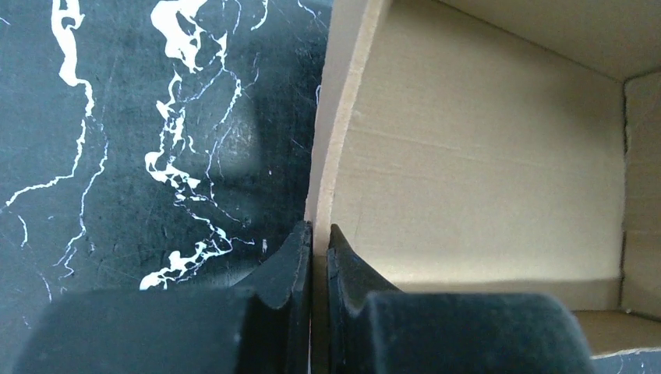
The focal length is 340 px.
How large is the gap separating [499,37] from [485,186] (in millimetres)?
97

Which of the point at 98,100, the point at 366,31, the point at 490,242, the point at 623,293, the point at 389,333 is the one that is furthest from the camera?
the point at 623,293

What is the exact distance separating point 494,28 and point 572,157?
0.364ft

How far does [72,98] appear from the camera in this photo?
0.173 metres

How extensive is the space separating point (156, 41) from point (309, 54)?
0.284 feet

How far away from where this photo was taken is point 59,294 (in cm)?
17.6

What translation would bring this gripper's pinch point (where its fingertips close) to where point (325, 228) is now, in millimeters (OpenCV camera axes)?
(3, -5, -36)

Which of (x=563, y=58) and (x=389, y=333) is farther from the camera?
(x=563, y=58)

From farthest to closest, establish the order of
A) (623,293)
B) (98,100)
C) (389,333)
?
(623,293) → (98,100) → (389,333)

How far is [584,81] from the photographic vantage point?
0.241 m

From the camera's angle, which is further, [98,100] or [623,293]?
[623,293]

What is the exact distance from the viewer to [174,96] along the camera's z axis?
0.612 feet

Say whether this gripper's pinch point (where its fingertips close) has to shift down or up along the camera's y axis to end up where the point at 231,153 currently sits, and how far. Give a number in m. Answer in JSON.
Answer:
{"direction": "up", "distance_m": 0.039}

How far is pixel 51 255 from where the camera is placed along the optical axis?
0.570ft

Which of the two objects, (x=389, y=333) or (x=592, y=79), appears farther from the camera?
(x=592, y=79)

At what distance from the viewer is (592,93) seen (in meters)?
0.244

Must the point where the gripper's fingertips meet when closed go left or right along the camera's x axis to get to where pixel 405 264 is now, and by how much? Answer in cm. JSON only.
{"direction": "right", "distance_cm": 5.1}

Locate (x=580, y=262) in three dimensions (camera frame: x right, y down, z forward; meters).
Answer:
(0.195, 0.055, 0.253)

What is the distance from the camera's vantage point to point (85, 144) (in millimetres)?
176

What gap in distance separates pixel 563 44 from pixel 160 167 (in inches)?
10.48

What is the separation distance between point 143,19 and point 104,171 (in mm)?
84

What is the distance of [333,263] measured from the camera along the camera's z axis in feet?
0.317

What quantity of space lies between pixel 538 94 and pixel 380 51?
0.122 m

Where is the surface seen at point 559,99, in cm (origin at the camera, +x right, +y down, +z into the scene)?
(16.5, -6.4, 23.4)

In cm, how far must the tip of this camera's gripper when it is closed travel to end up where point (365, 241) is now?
5.0

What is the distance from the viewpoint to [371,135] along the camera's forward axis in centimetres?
18.7

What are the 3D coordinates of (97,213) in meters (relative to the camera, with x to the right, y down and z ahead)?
(-0.121, 0.012, 0.179)
